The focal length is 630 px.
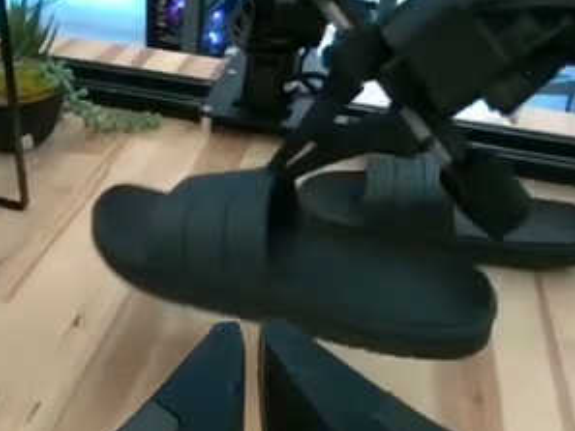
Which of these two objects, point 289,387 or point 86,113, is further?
point 86,113

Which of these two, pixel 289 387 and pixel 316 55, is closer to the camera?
pixel 289 387

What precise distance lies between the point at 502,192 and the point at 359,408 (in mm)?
278

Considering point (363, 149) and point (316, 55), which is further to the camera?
point (316, 55)

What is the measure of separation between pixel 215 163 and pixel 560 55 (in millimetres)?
387

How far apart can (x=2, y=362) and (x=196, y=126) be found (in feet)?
1.211

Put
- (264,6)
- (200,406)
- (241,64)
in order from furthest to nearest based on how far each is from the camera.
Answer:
(241,64)
(264,6)
(200,406)

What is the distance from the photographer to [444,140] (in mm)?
332

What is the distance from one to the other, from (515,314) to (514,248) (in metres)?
0.060

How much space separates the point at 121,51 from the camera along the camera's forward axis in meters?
0.830

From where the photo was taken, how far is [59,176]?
22.25 inches

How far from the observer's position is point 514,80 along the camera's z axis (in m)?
0.276

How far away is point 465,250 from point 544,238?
65 millimetres

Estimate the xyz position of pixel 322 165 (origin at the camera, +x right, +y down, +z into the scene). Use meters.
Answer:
(0.018, -0.028, 0.355)

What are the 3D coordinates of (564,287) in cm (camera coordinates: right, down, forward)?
(21.6, 5.7, 52.7)

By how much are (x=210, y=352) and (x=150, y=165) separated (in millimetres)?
538

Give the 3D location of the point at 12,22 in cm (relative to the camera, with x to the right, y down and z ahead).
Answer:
(-26.0, -18.4, 56.8)

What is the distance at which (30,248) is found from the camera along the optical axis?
1.563 ft

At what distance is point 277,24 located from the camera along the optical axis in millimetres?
602

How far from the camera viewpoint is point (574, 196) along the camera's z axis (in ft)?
2.152

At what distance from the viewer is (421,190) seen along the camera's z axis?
513mm

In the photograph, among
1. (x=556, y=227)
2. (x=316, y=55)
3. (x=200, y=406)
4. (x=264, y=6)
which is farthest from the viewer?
(x=316, y=55)

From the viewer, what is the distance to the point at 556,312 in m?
0.500
